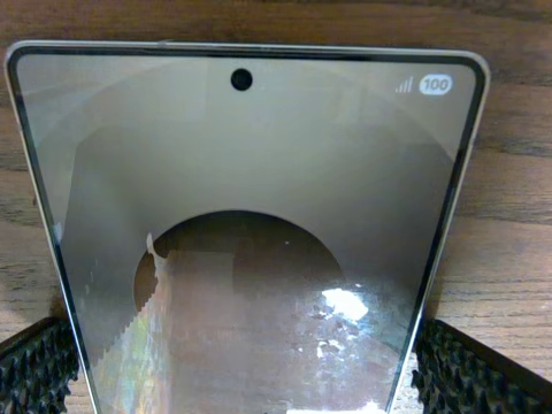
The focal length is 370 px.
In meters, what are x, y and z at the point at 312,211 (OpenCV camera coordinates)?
(0.007, 0.001, 0.075)

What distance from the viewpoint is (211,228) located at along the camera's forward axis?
76 mm

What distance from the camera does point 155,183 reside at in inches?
2.76

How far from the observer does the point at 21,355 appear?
0.243ft

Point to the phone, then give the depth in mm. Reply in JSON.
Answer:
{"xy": [248, 230], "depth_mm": 76}

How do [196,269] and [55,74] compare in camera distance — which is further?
[196,269]

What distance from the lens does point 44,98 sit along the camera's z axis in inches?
2.43

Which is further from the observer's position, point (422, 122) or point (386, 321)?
point (386, 321)

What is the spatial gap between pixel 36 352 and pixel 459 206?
0.320 feet

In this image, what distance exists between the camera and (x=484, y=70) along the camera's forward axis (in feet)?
0.222

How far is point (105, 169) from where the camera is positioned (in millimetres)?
68

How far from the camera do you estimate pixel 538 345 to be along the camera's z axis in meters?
0.102

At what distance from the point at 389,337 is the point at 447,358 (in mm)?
14

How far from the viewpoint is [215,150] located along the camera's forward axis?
68mm

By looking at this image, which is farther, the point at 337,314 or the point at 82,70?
the point at 337,314

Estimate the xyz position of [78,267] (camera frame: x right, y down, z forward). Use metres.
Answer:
(-0.043, 0.013, 0.078)

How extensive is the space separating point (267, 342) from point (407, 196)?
0.048m

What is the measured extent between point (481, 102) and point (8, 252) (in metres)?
0.101
